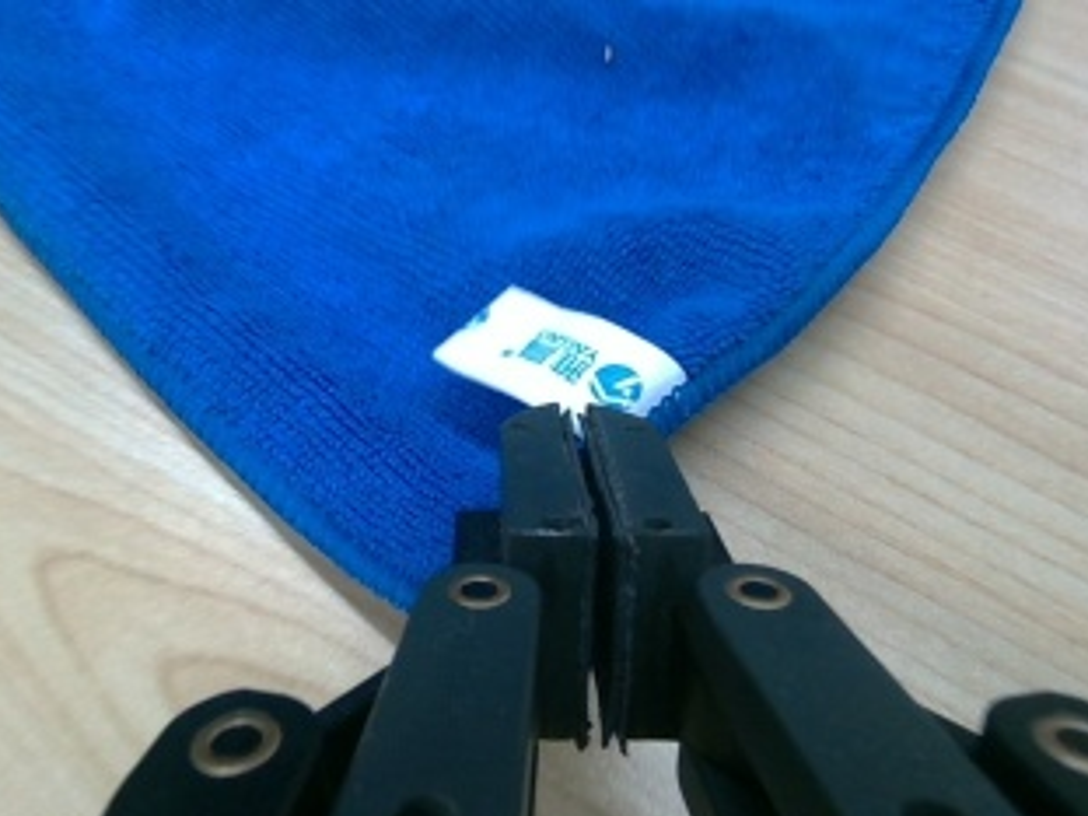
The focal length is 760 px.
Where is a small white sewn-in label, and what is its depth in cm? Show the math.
Position in the image: (540, 351)
Edges: (467, 325), (664, 397)
Size in pixels = √((664 - 467)² + (397 - 325)²) = 210 px
Physical size ≈ 3.3 cm
Depth = focal length × physical size / size in pixels = 760 × 3.3 / 210 = 11.9 cm
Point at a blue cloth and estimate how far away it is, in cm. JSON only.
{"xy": [281, 173], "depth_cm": 14.7}
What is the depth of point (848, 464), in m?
0.13
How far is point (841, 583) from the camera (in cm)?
12.2
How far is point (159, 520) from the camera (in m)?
0.13
